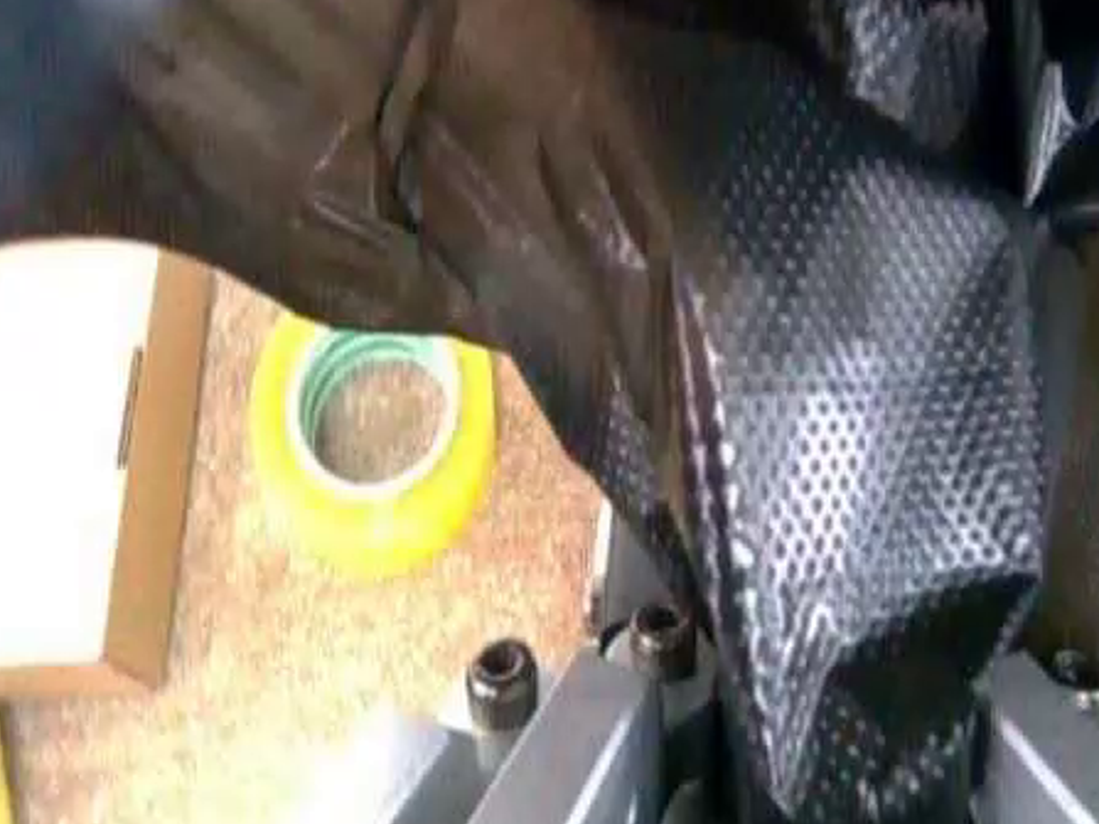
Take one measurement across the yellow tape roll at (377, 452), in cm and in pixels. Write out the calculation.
Physical size ≈ 12.0 cm
Opposite edges: (250, 434), (489, 468)
Size in pixels = √((489 − 250)² + (468 − 434)²) = 241 px
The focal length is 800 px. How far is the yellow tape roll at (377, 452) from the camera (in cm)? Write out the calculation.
Depth = focal length × physical size ÷ size in pixels = 800 × 12.0 ÷ 241 = 39.8 cm
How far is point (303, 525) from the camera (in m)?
0.405
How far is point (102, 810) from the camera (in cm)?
36.9
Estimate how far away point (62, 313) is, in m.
0.388
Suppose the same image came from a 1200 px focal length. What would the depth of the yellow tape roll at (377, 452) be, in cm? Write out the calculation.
Depth = focal length × physical size ÷ size in pixels = 1200 × 12.0 ÷ 241 = 59.8 cm
